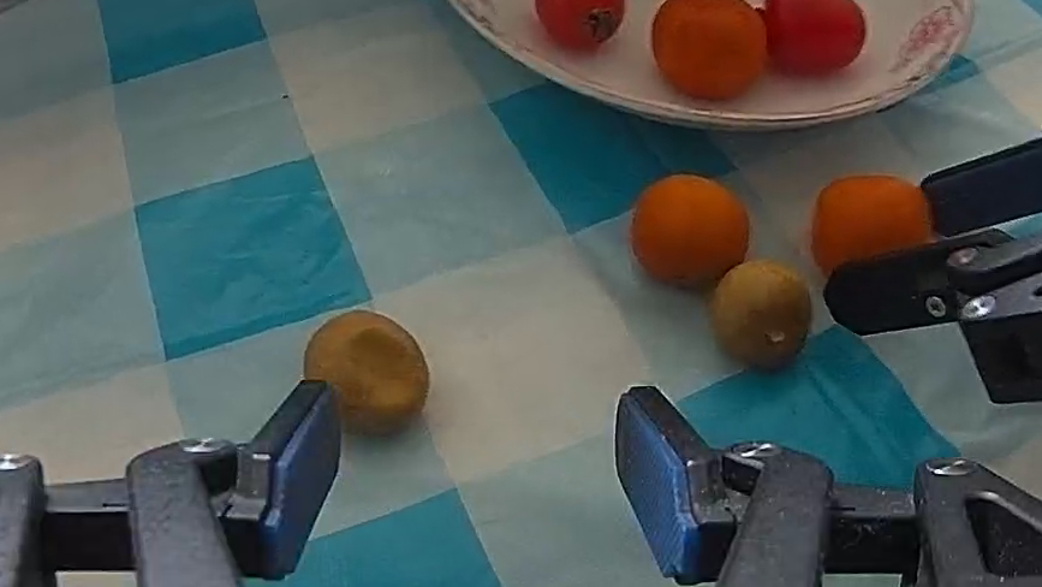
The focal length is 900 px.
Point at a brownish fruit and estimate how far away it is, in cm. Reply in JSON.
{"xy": [367, 371], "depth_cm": 19.1}
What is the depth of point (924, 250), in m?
0.182
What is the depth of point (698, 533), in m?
0.097
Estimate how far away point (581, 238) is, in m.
0.241
